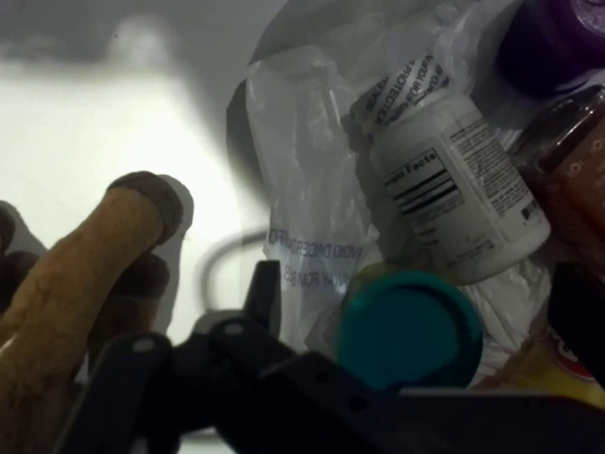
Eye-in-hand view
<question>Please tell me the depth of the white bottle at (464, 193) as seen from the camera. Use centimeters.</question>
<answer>I'd estimate 18.1 cm.</answer>
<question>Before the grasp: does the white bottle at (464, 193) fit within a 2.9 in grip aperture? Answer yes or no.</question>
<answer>Yes.</answer>
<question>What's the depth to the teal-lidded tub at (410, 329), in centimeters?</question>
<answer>I'd estimate 17.6 cm.</answer>
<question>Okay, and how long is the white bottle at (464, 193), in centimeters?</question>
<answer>It's 8.2 cm long.</answer>
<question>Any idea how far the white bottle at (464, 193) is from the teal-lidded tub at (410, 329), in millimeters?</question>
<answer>Around 52 mm, point to point.</answer>
